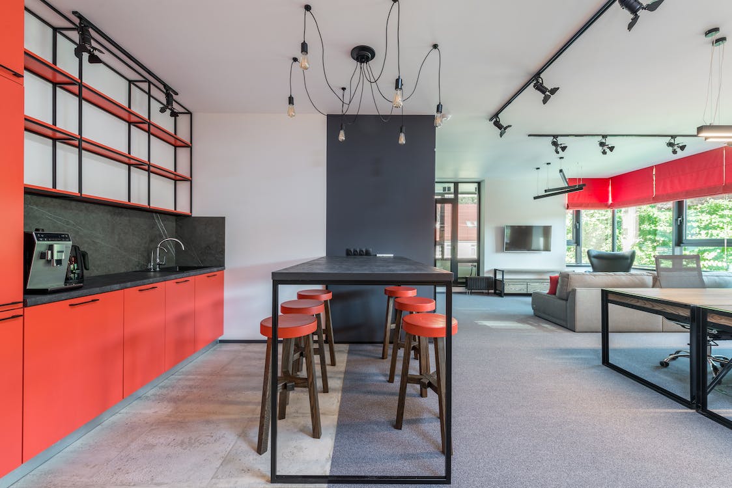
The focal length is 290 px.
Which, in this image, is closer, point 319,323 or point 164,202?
point 319,323

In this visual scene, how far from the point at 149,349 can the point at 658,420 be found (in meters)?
3.70

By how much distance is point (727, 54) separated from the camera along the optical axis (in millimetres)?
2445

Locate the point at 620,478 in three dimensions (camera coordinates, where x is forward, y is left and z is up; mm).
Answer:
(1476, -1282, -1183)

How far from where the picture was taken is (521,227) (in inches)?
288

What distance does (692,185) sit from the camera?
5297 millimetres

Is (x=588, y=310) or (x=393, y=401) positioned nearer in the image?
(x=393, y=401)

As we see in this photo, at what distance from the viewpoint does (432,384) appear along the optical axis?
173 cm

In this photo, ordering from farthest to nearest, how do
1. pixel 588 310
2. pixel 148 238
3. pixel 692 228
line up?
pixel 692 228 → pixel 588 310 → pixel 148 238

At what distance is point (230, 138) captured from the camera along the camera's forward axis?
356 cm

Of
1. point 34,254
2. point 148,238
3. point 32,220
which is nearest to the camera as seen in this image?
point 34,254

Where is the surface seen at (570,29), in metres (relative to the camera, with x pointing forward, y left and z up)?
(2.15, -1.50, 1.58)

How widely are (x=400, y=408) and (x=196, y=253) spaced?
294 cm

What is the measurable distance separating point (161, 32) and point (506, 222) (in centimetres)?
743

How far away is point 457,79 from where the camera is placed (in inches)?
111

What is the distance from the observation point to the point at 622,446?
172 cm

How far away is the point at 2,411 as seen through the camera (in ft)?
4.40

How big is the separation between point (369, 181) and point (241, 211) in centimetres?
160

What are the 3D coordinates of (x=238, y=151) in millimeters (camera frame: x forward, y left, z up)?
(3555, 1546, 1119)

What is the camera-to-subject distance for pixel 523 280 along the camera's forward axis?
6992mm

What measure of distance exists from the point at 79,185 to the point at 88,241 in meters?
0.53

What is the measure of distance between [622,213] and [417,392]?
25.6 feet

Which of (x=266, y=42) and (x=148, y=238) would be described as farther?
(x=148, y=238)
